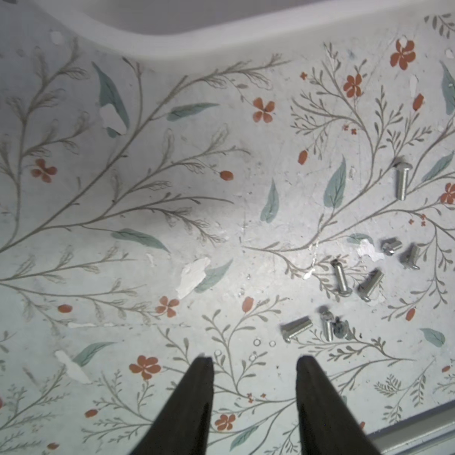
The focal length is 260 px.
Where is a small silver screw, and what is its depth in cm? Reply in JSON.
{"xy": [343, 291], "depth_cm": 17.8}
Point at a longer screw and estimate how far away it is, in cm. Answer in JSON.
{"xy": [402, 166], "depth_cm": 16.4}
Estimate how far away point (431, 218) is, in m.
0.182
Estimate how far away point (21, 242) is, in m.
0.147
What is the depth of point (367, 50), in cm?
15.0
